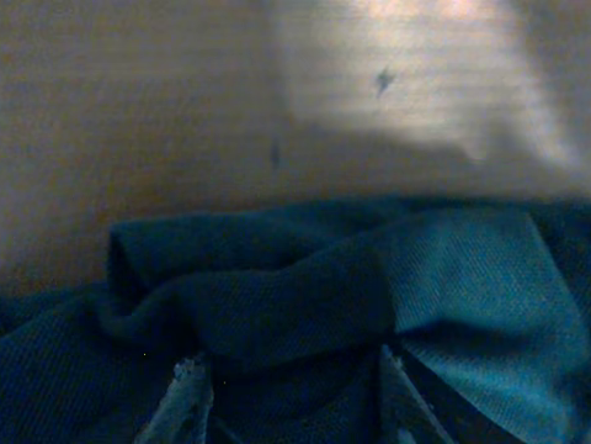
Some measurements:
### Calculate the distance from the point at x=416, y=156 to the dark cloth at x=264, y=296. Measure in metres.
~0.064m

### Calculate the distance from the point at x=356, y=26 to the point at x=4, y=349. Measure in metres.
~0.110m

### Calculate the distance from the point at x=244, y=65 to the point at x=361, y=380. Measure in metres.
~0.080m

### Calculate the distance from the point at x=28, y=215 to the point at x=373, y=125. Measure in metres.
~0.089m

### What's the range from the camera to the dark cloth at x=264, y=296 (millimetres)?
~92mm

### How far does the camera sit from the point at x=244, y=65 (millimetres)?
~98mm

